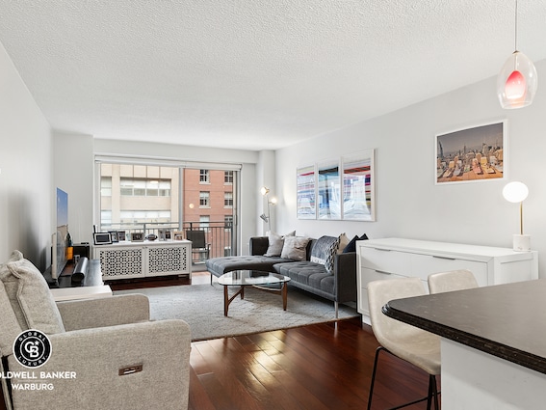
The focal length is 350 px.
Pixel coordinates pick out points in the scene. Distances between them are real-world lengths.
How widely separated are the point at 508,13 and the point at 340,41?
103 centimetres

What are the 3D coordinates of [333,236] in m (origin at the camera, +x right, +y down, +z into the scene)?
(0.91, 0.48, 5.32)

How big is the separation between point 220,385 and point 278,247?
11.9ft

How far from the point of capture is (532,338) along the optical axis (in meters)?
0.81

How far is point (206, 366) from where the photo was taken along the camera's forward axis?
107 inches

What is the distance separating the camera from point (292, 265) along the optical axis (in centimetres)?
503

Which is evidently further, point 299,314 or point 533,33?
point 299,314

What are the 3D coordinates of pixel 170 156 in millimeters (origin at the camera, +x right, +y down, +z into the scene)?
(-1915, -902, 6543)

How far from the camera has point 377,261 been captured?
3.70 meters

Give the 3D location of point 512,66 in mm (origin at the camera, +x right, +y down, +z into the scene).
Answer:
(1159, -671, 1724)

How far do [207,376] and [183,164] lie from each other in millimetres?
4979

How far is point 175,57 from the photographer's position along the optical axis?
282 cm

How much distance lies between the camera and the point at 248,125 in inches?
202

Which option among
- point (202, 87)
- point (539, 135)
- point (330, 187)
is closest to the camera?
point (539, 135)

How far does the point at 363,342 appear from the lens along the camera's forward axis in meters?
3.23

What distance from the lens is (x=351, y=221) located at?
5.09 m

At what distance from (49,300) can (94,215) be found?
204 inches

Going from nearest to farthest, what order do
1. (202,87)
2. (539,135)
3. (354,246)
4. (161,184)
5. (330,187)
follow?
(539,135) → (202,87) → (354,246) → (330,187) → (161,184)

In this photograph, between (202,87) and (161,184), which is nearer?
(202,87)

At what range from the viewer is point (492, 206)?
3301 millimetres

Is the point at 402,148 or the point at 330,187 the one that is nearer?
the point at 402,148

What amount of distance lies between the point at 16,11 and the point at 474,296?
2902mm

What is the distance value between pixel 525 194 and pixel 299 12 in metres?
2.29
